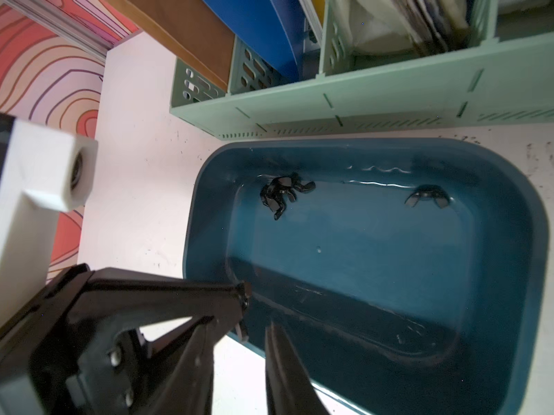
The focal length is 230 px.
| depth offset the point at column 244, row 254 relative to the point at column 346, row 314 | 5.5 centimeters. |
| depth reading for the point at column 267, row 97 | 19.2 centimeters. |
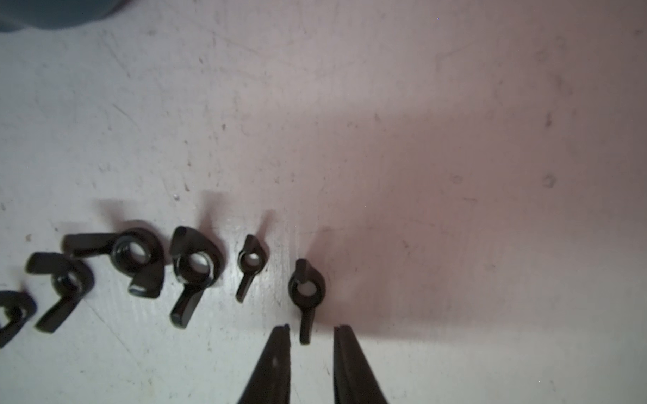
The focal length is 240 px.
| depth reading for the point at column 524, row 175 | 9.4 centimeters. |
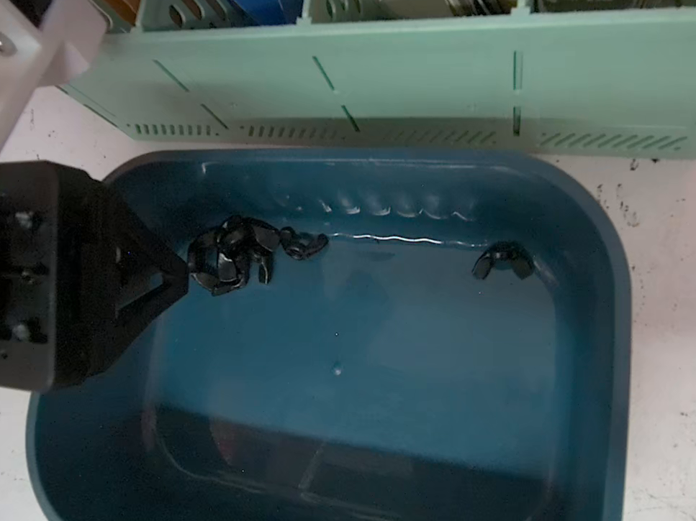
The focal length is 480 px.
| depth reading for the point at column 183, row 230 | 29.0 centimeters. |
